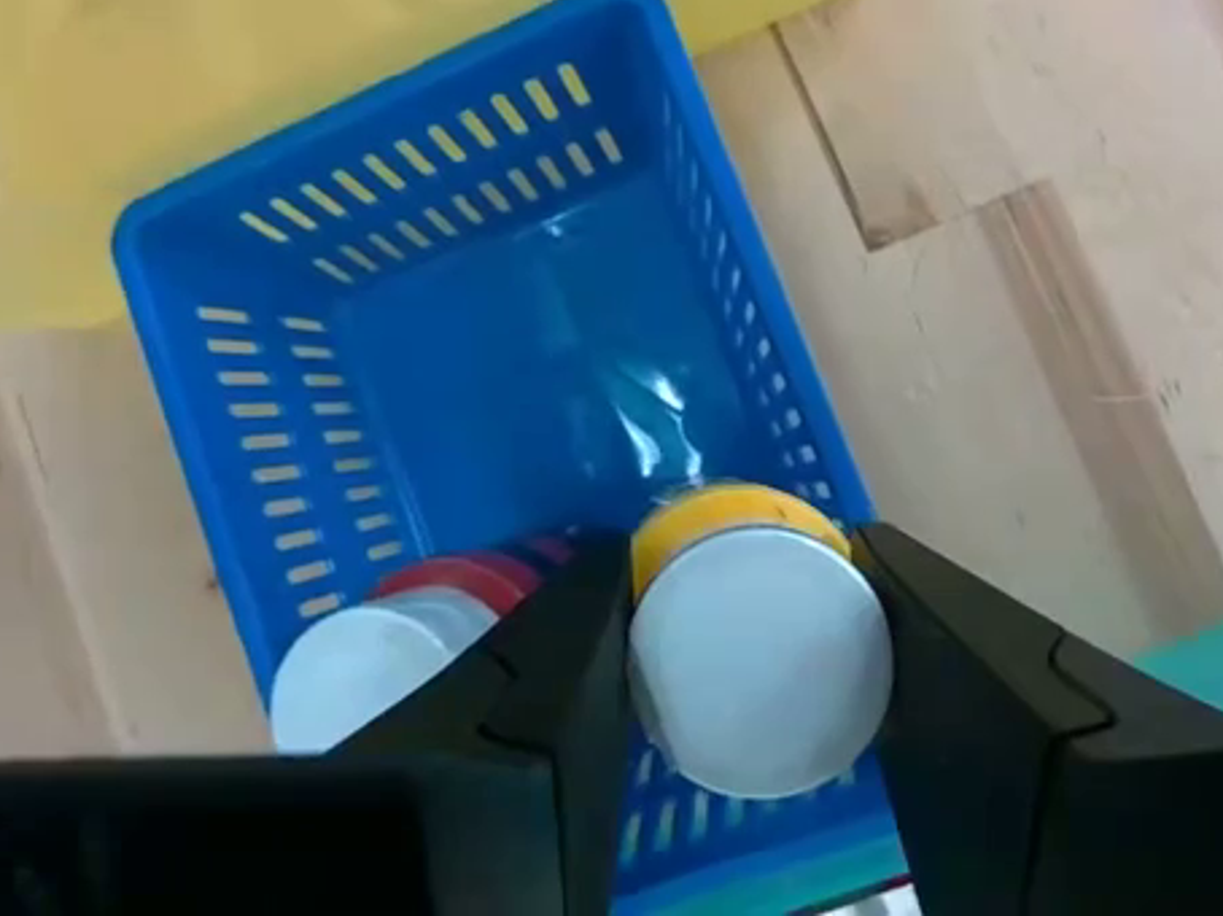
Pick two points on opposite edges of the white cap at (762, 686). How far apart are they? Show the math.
Physical size: about 2.8 cm
Opposite edges: (752, 526), (770, 797)
Size in the image = sqrt((770 - 752)^2 + (797 - 526)^2) = 272 px
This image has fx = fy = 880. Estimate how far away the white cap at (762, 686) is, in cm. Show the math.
Depth = focal length * physical size / size in the image = 880 * 2.8 / 272 = 9.1 cm
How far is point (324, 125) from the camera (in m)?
0.160
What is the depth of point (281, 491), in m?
0.177
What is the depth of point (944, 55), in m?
0.201
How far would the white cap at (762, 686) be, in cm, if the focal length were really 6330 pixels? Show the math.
Depth = focal length * physical size / size in the image = 6330 * 2.8 / 272 = 65.2 cm
